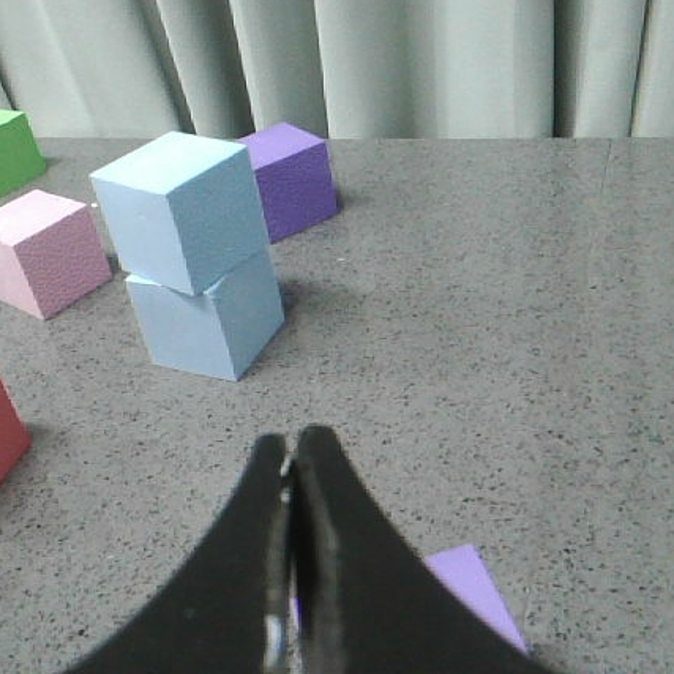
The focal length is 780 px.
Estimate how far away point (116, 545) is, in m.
0.352
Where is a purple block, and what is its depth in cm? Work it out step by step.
Pixel: (477, 589)
Opposite edges: (445, 550), (528, 644)
Size in pixels = √((528 − 445)² + (644 − 550)²) = 125 px
True size ≈ 3.6 cm
Distance from the camera = focal length × true size ÷ size in pixels = 780 × 3.6 ÷ 125 = 22.5 cm
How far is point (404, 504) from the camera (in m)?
0.343
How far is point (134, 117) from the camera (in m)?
0.784
